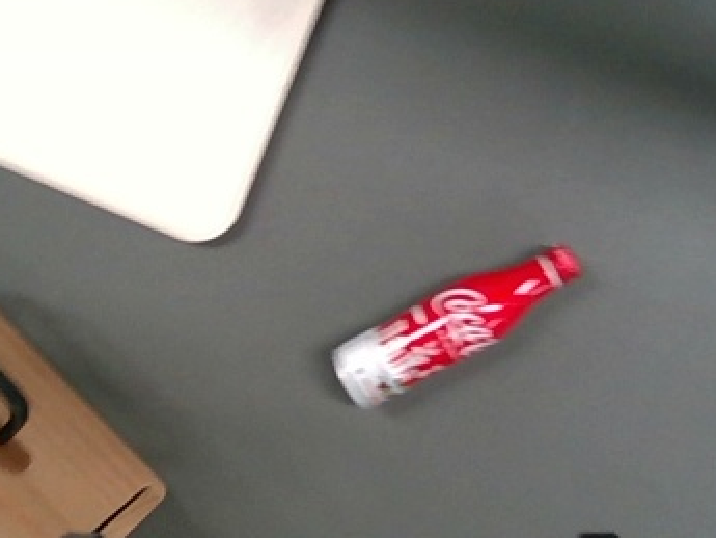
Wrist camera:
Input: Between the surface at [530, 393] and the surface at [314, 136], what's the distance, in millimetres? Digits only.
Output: 260
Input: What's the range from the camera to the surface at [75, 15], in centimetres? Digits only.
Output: 62.9
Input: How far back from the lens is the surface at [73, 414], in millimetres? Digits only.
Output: 622
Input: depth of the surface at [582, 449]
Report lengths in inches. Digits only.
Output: 24.3
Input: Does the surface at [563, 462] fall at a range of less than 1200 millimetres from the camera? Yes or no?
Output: Yes
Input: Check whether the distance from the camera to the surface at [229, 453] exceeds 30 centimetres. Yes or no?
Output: Yes
